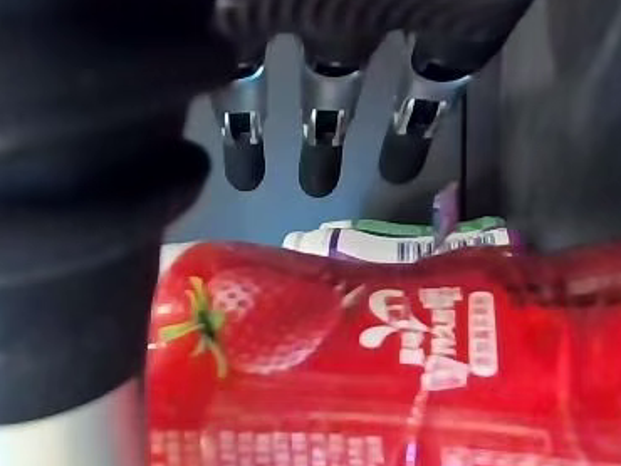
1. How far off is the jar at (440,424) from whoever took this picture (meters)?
Around 0.081 m.
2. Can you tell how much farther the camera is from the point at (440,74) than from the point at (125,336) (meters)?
Around 0.067 m.
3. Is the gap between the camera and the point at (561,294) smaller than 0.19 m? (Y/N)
Y.
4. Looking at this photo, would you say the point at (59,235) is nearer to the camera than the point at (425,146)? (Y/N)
Y.
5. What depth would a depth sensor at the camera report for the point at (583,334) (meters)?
Around 0.086 m.
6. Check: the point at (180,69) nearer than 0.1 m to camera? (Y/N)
Y.
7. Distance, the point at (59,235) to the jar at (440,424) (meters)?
Around 0.064 m.
